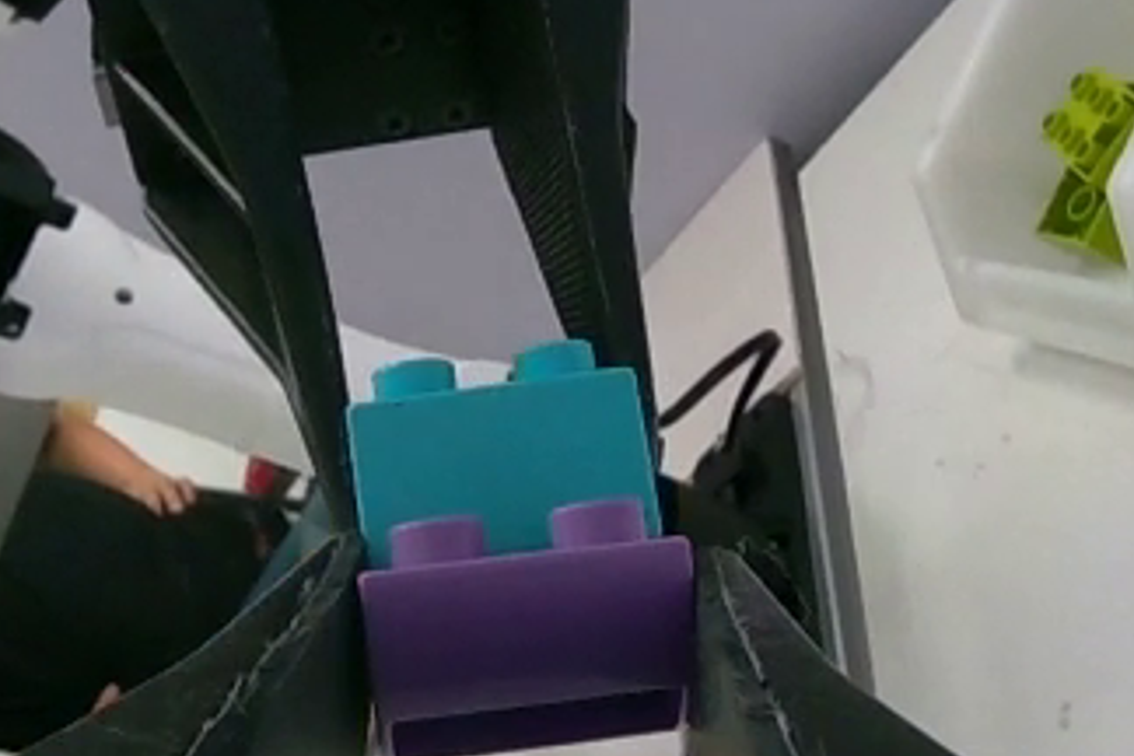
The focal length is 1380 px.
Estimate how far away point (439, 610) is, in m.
0.13
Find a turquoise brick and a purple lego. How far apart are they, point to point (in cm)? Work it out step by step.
Turquoise brick: pixel (540, 442), depth ≈ 15.0 cm
Purple lego: pixel (558, 645), depth ≈ 13.0 cm
Difference across the image ≈ 1.9 cm
Depth difference = 15.0 - 13.0 = 2.0 cm
Distance = √(difference across the image² + depth difference²) = √(1.9² + 2.0²) = 2.8 cm
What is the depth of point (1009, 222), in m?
0.51
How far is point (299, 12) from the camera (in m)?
0.20
